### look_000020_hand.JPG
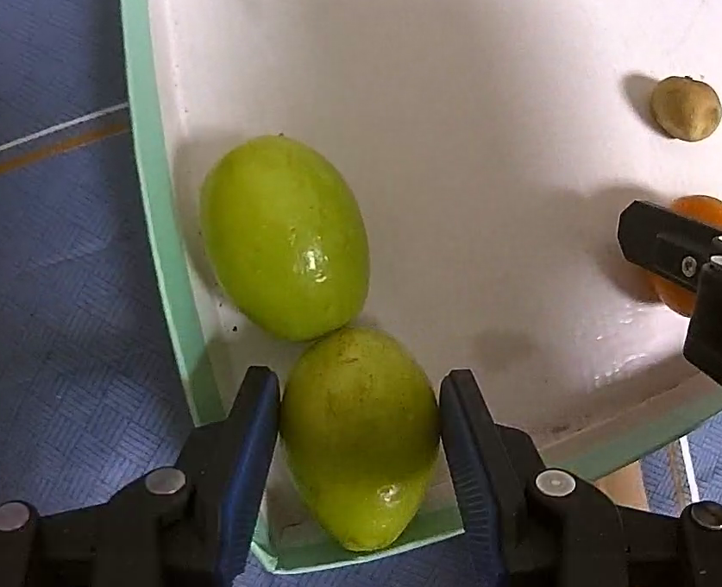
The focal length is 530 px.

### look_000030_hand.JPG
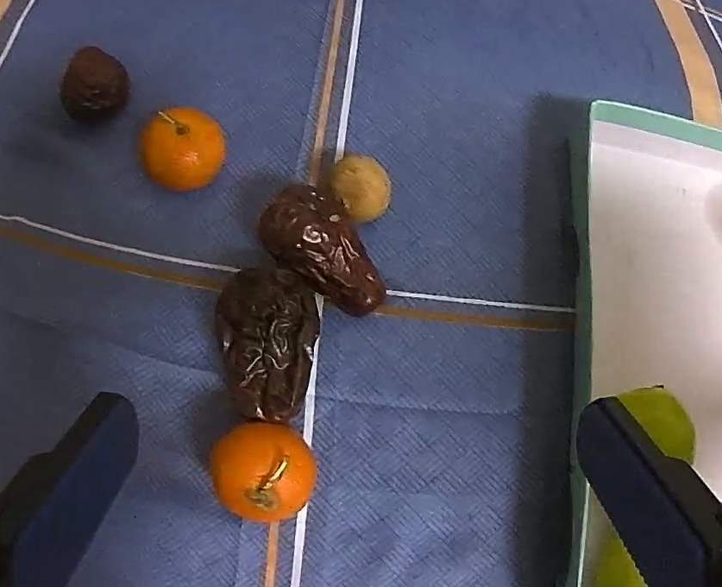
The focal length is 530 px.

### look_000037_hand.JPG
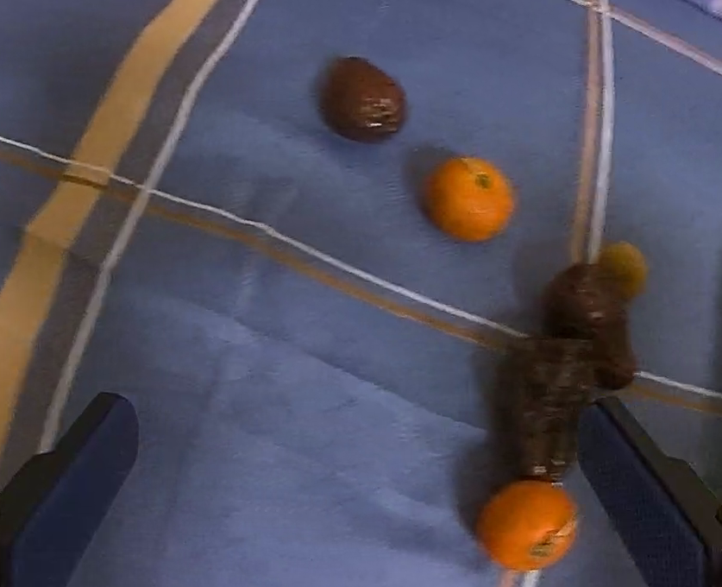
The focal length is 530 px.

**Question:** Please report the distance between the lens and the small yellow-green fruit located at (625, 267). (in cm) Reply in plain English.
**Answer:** From the look of it, the small yellow-green fruit located at (625, 267) is 20.7cm from the camera.

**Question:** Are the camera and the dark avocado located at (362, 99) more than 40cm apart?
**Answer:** No.

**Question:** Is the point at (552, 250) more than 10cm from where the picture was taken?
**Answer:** Yes.

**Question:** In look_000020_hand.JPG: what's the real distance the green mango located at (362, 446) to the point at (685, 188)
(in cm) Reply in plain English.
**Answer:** Taking depth into account, the green mango located at (362, 446) and the point at (685, 188) are 14.6cm apart.

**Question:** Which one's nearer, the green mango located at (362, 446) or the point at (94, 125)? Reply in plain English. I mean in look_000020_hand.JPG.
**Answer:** Of the green mango located at (362, 446) and the point at (94, 125), nearest the camera position is the green mango located at (362, 446).

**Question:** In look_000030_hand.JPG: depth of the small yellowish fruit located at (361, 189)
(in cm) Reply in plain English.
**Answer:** The small yellowish fruit located at (361, 189) sits 20.2cm from the camera.

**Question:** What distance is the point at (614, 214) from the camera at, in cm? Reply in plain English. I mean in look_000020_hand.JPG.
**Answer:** The camera depth at the point at (614, 214) is 15.8cm.

